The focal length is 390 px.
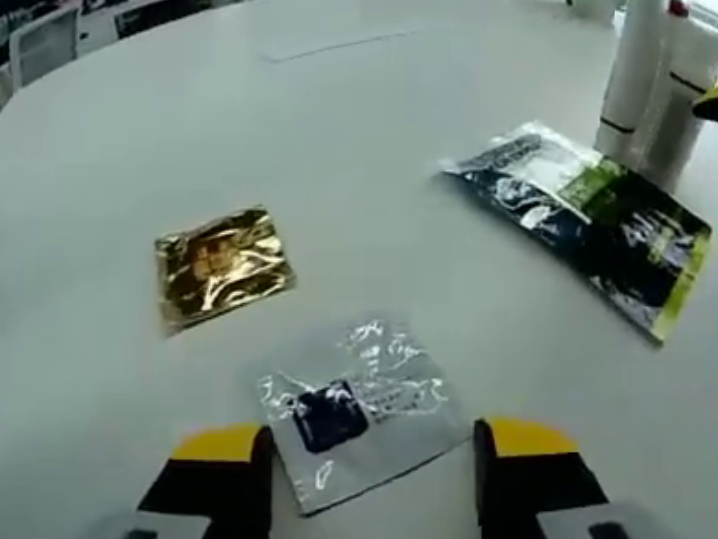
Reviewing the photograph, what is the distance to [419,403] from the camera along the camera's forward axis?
0.134m

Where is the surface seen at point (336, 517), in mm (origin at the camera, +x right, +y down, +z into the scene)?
(-8, 80, 108)

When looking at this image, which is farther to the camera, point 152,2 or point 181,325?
point 152,2

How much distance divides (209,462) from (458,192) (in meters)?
0.183

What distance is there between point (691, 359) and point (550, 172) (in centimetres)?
13.9

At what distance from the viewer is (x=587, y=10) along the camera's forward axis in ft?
2.242

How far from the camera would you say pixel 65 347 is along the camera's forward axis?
0.493 feet

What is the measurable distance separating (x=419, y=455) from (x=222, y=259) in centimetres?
12.8

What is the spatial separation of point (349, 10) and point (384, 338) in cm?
65.9

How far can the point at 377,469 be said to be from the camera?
11.8cm

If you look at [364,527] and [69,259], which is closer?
[364,527]

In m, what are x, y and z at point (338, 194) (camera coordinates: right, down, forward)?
(-0.011, -0.042, 0.215)

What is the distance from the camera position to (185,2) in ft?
7.845

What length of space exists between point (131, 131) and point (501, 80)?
0.356 metres

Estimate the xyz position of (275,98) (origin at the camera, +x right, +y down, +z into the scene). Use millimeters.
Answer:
(-74, -148, 313)

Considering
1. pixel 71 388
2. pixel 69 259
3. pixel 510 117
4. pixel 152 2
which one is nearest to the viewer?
pixel 71 388

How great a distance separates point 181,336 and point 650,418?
199 mm

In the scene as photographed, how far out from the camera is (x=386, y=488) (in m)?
0.114

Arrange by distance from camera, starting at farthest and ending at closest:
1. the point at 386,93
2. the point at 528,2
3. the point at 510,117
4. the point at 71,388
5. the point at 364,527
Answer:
the point at 528,2 → the point at 386,93 → the point at 510,117 → the point at 71,388 → the point at 364,527

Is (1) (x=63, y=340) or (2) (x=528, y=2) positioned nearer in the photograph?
(1) (x=63, y=340)

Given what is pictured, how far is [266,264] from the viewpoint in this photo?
0.182 meters

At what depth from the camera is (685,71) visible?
0.487 ft

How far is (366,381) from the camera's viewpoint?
0.141m
